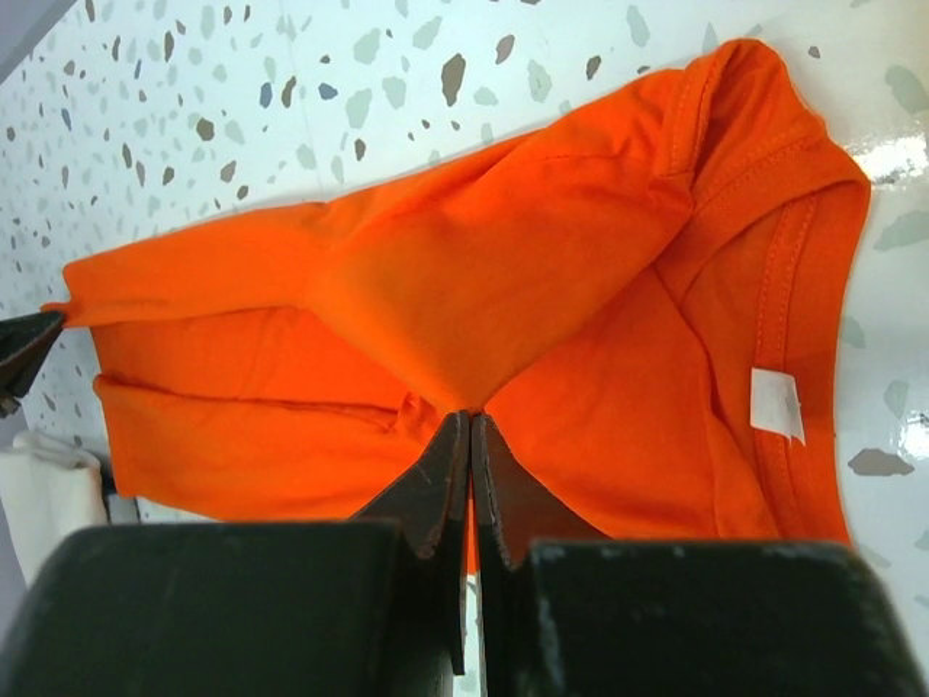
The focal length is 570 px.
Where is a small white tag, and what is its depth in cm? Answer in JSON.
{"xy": [775, 402], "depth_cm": 23.0}
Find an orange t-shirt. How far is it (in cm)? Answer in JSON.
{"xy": [588, 279], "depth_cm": 21.9}
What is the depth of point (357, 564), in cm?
3.3
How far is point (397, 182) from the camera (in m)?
0.321
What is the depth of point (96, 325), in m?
0.541
